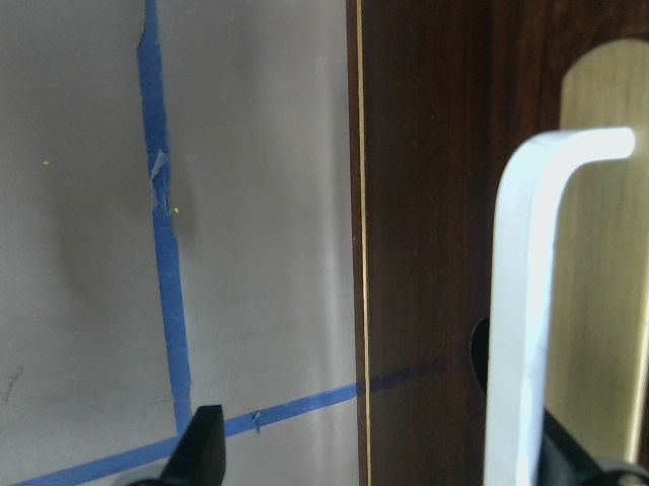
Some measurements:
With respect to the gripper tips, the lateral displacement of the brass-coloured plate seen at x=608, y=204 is 0.066 m to the right.
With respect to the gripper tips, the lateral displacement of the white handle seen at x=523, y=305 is 0.036 m to the right.
